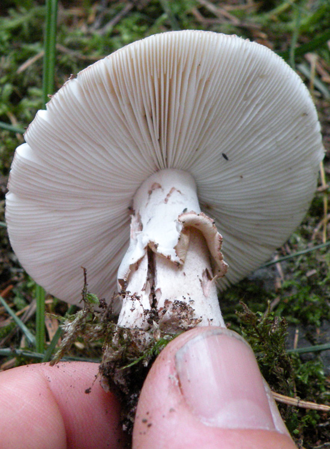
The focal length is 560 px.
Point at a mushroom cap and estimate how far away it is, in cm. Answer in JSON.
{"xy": [152, 133], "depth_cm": 11.0}
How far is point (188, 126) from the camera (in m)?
0.11
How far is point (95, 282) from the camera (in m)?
0.14
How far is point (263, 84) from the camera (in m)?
0.10
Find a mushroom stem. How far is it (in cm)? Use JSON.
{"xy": [170, 257], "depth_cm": 10.6}
